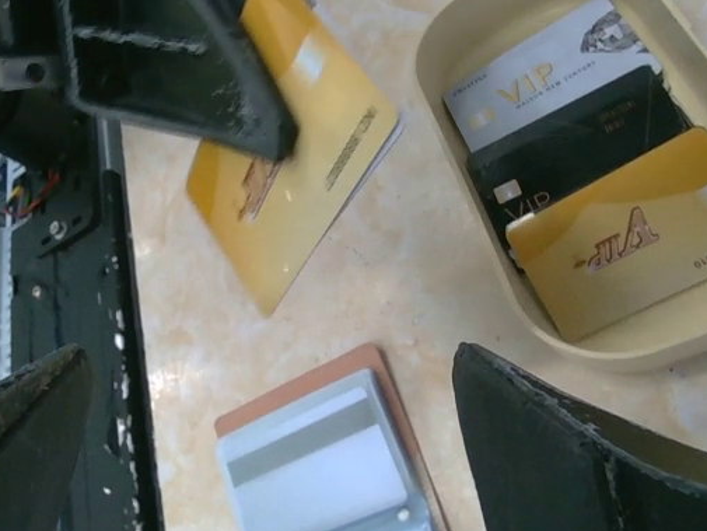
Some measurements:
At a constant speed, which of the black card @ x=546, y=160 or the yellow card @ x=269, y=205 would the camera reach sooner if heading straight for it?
the yellow card
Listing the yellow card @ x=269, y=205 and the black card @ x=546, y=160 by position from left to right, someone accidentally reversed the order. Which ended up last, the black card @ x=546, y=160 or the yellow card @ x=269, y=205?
the yellow card
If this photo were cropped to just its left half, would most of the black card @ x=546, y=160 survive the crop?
no
